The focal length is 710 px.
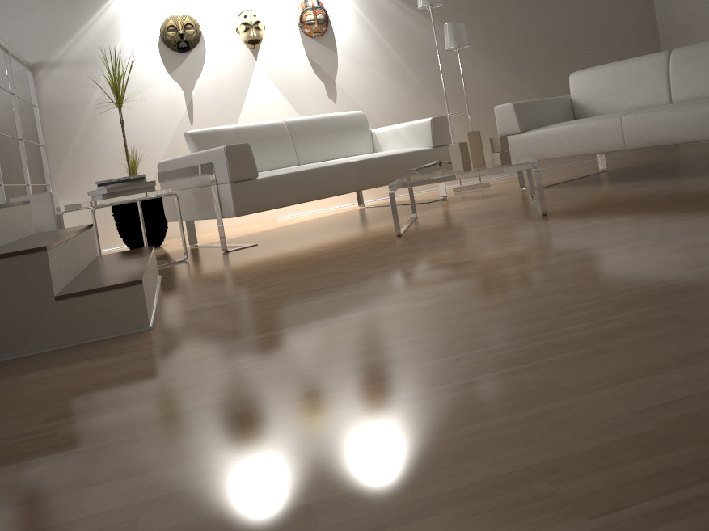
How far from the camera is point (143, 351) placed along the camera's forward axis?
1.91 metres

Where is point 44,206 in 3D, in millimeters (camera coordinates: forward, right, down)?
(3359, -1477, -280)

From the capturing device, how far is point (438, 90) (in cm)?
597

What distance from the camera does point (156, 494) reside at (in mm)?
1042

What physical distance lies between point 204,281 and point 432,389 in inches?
73.9

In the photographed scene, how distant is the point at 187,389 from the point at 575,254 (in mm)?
1283

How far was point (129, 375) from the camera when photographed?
169 cm

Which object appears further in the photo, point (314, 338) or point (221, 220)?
point (221, 220)

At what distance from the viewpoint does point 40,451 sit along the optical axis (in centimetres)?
129

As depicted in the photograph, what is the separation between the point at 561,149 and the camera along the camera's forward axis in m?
4.25

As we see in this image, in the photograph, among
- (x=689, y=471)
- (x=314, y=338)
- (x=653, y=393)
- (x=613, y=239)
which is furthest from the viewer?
(x=613, y=239)

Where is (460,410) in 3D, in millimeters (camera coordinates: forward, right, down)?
(1149, 164, 221)

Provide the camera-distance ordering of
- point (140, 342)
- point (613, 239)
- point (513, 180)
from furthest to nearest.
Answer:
point (513, 180), point (613, 239), point (140, 342)

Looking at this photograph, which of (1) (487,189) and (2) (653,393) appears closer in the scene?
(2) (653,393)

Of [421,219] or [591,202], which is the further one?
[421,219]

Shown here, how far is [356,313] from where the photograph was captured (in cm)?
192

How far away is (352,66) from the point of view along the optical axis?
5.76m

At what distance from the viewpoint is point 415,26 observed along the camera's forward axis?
5.86 metres

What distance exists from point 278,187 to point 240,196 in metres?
0.25

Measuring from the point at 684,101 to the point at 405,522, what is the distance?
4.08 m

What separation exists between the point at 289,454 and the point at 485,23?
5.61m

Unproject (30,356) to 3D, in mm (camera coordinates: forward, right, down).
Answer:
(2094, -929, 254)

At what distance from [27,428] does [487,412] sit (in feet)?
2.92
